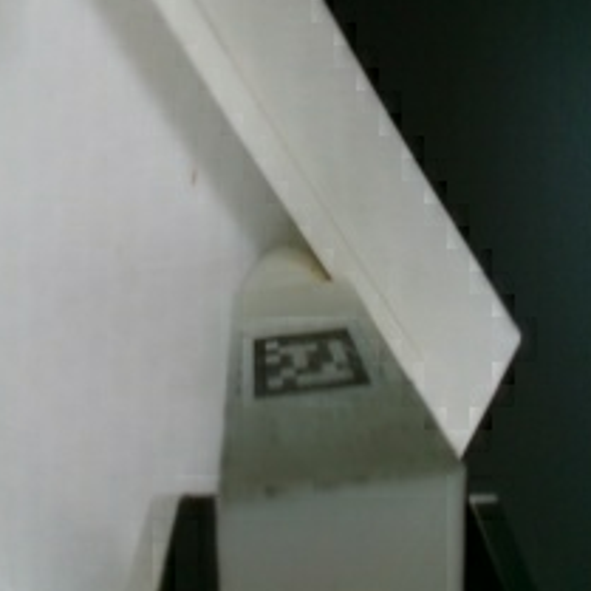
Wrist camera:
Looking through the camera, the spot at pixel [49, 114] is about 132 mm away.
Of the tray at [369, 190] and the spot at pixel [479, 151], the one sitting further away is the spot at pixel [479, 151].
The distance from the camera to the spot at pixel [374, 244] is 117 mm.
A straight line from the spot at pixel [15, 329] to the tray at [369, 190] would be 112 mm long.
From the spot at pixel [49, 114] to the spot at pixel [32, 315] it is 36 mm.
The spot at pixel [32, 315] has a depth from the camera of 140 mm.
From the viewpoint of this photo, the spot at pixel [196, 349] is 145 mm away.
